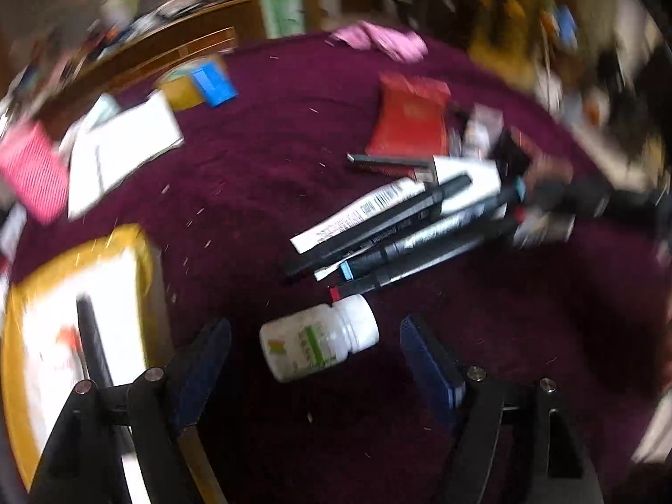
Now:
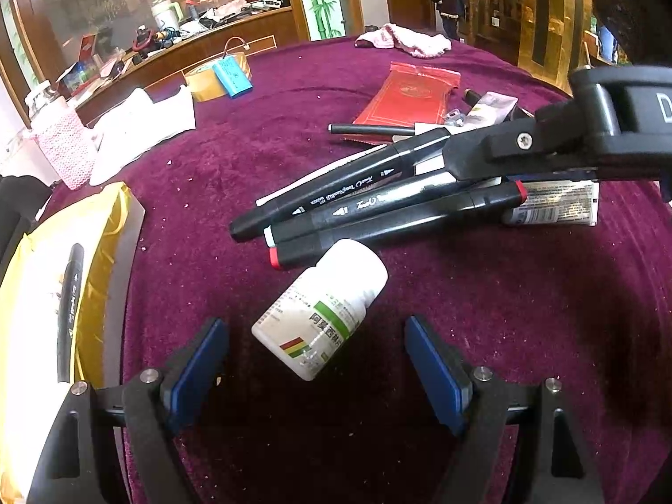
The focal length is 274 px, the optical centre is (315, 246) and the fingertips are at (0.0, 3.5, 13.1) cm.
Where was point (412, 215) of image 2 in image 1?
[444, 251]
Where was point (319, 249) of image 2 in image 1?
[378, 286]
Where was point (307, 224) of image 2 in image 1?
[361, 266]
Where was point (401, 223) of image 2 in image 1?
[437, 258]
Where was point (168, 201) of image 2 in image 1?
[182, 239]
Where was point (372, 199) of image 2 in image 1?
[413, 239]
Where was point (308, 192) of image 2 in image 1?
[358, 236]
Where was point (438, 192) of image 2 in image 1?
[460, 228]
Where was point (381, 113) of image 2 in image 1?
[392, 140]
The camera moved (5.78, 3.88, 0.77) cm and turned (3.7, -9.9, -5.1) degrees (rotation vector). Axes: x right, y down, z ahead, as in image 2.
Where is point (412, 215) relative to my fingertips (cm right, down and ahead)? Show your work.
Same point in image 1: (444, 251)
Lens distortion: too large to triangulate
Estimated depth: about 13.0 cm
Right of the camera: about 4.9 cm
Down from the camera: about -1.5 cm
From the fingertips = (right, down, depth) - fingertips = (4.9, -1.5, 13.0) - (0.0, 3.5, 13.1) = (4.9, -5.0, -0.1) cm
Between the fingers? no
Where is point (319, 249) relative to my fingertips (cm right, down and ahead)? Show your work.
Same point in image 1: (378, 286)
Lens distortion: small
Corrected for the turn = (378, 286) rotated by (-3.7, 9.9, 5.1) degrees = (427, 315)
Shift in x = 427 - 319 = 108 px
Pixels from centre = 427 - 315 = 112 px
Depth = (focal length * move right - pixels from centre * move ahead) / shift = (274 * 5.78 - 112 * 0.77) / 108 = (1583.72 - 86.24) / 108 = 1497.48 / 108 = 13.9 cm
Right of the camera = (x - centre x) * depth / focal length = (319 - 315) * 13.9 / 274 = 0.2 cm
Down from the camera = (y - centre y) * depth / focal length = (249 - 246) * 13.9 / 274 = 0.2 cm
From the fingertips = (right, down, depth) - fingertips = (0.2, 0.2, 13.9) - (0.0, 3.5, 13.1) = (0.2, -3.3, 0.8) cm
Between the fingers? no
